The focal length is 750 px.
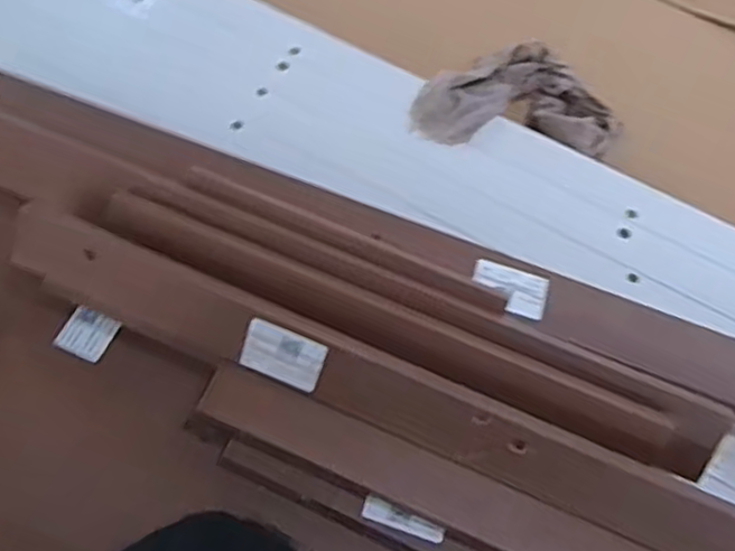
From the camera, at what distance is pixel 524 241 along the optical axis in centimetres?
72.3

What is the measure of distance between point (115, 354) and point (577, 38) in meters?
1.29

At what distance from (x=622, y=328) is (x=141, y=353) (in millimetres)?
396

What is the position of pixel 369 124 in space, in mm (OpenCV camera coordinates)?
(0, -153, 758)

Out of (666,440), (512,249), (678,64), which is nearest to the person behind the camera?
(666,440)

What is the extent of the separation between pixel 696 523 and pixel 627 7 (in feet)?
4.11

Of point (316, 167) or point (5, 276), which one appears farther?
point (316, 167)

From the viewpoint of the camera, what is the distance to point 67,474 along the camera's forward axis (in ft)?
1.89

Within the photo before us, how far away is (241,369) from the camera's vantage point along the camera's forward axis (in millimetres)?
570

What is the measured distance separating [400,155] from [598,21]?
100.3cm

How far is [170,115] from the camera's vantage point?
0.74 metres

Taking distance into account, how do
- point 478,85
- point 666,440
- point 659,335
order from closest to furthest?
point 666,440, point 659,335, point 478,85

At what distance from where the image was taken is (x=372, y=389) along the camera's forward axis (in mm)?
563

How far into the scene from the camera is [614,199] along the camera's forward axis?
29.01 inches

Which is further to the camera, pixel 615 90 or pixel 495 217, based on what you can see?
pixel 615 90

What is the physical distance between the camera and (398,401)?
56.2 cm

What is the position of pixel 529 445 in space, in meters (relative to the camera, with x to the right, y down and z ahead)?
(0.114, 0.120, 0.546)

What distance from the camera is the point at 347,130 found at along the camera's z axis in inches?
29.71

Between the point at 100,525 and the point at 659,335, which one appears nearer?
the point at 100,525

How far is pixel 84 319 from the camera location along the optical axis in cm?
61.2

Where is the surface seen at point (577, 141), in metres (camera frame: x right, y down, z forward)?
(0.213, -0.138, 0.781)

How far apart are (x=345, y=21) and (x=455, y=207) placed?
34.63 inches

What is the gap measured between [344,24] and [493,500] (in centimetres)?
115.4
